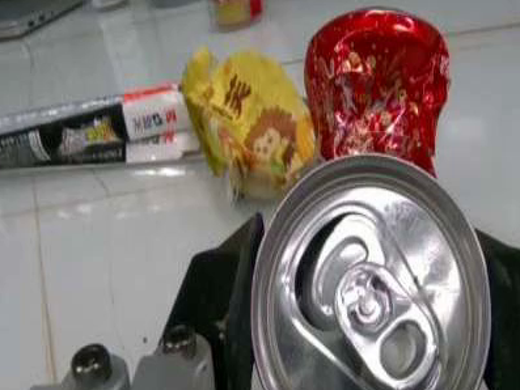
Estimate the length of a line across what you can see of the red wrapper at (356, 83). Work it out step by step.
Real size: about 4.7 cm
Edge pixels: (304, 75), (447, 98)
Apparent size = sqrt((447 - 304)^2 + (98 - 75)^2) = 145 px
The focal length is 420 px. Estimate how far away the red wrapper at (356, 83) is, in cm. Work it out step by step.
Distance = focal length * real size / apparent size = 420 * 4.7 / 145 = 13.6 cm
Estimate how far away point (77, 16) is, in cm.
63.5
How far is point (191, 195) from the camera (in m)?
0.235
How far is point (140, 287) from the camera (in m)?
0.190
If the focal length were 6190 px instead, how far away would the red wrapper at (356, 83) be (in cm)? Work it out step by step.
Distance = focal length * real size / apparent size = 6190 * 4.7 / 145 = 200.6 cm
